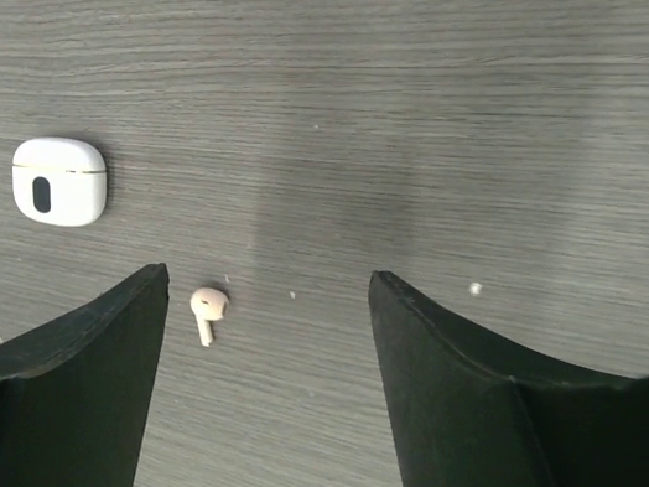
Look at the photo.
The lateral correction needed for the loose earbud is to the left.
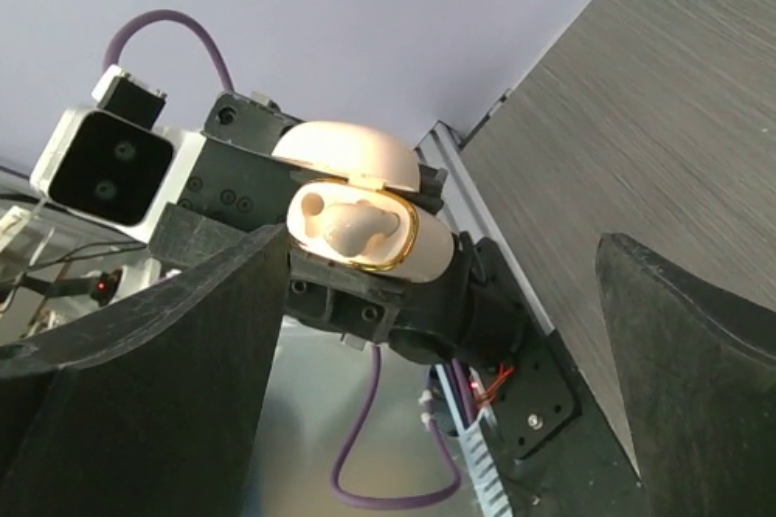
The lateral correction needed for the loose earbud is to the left.
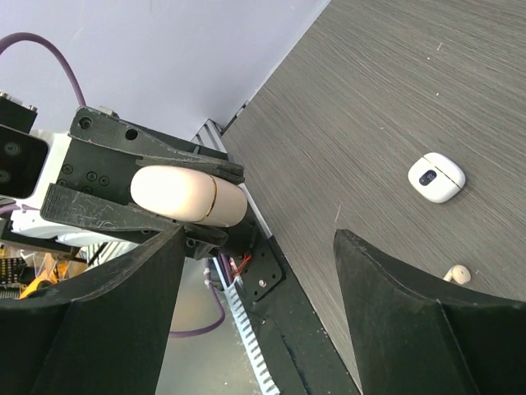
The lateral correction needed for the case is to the left.
